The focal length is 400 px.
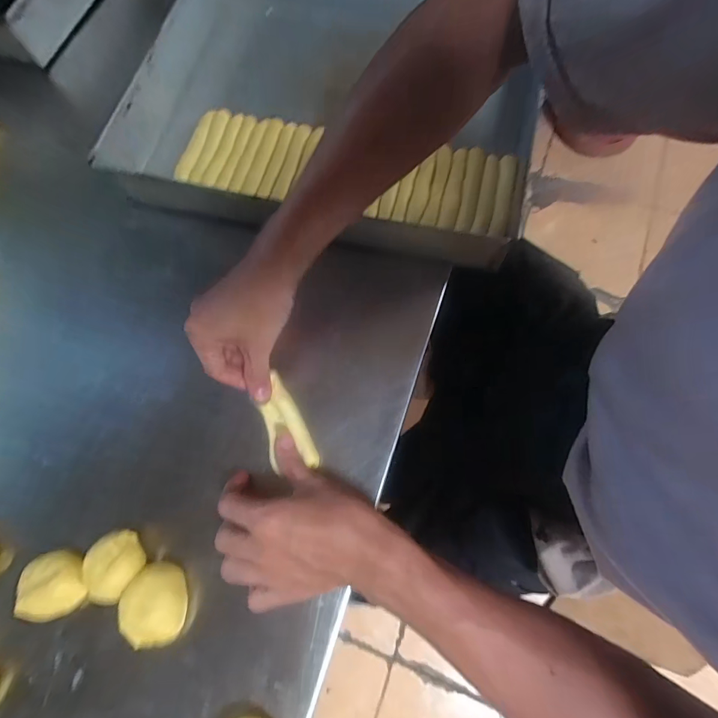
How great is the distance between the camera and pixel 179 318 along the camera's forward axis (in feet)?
1.23

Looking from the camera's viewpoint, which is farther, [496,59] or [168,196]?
[168,196]

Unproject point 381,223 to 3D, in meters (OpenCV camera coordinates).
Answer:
(0.019, -0.117, 0.341)

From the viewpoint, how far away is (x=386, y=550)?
25.8 centimetres

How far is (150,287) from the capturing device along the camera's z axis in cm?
39.4

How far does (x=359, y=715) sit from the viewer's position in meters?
0.99

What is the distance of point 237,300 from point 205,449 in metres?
0.15

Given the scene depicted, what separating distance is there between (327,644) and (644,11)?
42.2 cm

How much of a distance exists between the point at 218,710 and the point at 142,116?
53.7 centimetres

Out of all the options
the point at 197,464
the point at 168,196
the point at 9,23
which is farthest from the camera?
the point at 9,23

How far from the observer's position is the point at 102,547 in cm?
30.2

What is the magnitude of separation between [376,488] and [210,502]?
0.464 ft

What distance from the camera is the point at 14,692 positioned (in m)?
0.29

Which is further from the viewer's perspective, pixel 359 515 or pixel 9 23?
pixel 9 23

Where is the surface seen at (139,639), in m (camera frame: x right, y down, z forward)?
(-0.160, 0.204, 0.287)

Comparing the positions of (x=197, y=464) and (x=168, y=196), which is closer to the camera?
(x=197, y=464)

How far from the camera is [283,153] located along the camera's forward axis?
43.8 centimetres

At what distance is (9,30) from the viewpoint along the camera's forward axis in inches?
17.55

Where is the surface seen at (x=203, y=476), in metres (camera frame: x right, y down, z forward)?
(-0.135, 0.102, 0.342)

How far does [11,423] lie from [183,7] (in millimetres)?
473

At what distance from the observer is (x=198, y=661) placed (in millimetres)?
294

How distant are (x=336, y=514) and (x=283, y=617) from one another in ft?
0.35

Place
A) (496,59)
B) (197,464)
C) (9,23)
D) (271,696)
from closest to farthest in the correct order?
(496,59) → (271,696) → (197,464) → (9,23)
